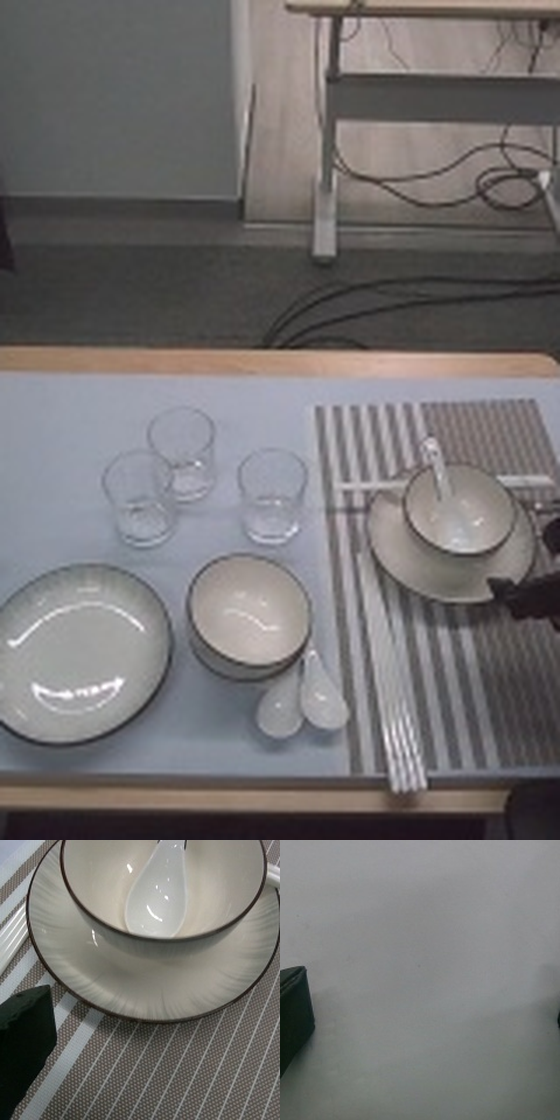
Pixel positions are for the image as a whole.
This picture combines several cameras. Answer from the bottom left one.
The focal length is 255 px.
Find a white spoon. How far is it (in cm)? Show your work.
Position in the image: (156, 897)
Endpoints: (131, 889), (186, 889)
Size in pixels = 186 - 131 = 55 px
Real size: about 3.8 cm
Depth = focal length * real size / size in pixels = 255 * 3.8 / 55 = 17.6 cm
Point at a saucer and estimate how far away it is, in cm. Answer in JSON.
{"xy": [151, 992], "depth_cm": 18.1}
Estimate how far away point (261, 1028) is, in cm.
18.6
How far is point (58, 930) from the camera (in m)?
0.189
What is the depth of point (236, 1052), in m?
0.179
